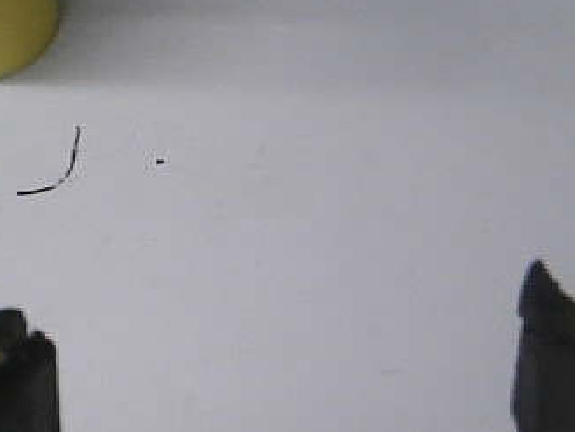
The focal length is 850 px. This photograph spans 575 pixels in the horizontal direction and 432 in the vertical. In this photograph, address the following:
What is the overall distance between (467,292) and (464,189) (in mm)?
42

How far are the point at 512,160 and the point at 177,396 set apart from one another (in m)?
0.162

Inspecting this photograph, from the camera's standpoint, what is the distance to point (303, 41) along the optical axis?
367mm

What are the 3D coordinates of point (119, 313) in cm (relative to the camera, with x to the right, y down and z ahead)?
(-6.2, 3.6, 32.3)

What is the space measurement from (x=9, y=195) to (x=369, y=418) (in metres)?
0.161

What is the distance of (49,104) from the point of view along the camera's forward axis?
351mm

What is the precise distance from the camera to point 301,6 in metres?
0.373

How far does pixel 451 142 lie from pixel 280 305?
9.8 cm

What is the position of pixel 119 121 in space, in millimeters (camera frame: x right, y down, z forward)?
(-69, -39, 350)

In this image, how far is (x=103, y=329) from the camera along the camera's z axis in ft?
1.051

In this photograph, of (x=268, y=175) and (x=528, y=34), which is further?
(x=528, y=34)

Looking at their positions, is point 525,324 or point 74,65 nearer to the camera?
point 525,324

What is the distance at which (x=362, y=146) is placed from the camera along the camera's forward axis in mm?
351

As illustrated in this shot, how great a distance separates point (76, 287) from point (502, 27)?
21.2 cm

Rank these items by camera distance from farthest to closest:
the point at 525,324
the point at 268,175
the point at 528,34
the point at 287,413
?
the point at 528,34 → the point at 268,175 → the point at 287,413 → the point at 525,324

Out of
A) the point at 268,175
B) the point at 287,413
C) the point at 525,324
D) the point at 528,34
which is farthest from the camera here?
the point at 528,34

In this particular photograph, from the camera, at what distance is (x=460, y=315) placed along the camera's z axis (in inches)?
12.88

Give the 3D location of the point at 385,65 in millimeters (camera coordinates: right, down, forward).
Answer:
(42, -65, 365)

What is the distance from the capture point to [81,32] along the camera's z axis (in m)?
0.363

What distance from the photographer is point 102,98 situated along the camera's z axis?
35.3cm

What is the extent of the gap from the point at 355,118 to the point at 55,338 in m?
0.147

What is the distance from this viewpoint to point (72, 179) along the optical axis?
1.116ft

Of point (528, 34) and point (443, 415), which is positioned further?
point (528, 34)
